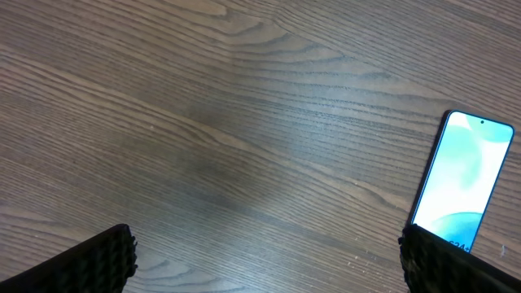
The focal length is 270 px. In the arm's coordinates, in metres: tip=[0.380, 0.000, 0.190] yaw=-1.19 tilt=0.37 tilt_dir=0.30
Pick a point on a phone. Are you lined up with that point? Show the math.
Phone: pixel (475, 137)
Going straight down, the gripper lands at: (254, 162)
Gap right in the image ≈ 0.237 m
Gap up in the image ≈ 0.029 m
Image right, in the arm's axes = (cos(yaw), sin(yaw)) = (cos(-1.19), sin(-1.19)) = (0.372, -0.928)
Image up, in the arm's axes = (-sin(yaw), cos(yaw)) = (0.928, 0.372)
Move = gap right * image right + gap up * image up = 0.237 * (0.372, -0.928) + 0.029 * (0.928, 0.372) = (0.115, -0.209) m
New position = tip + move = (0.380, 0.000) + (0.115, -0.209) = (0.495, -0.209) m
Distance to move = sqrt(0.115^2 + (-0.209)^2) = 0.239 m
Lined up (within 0.02 m)? 0.239 >= 0.02, so no
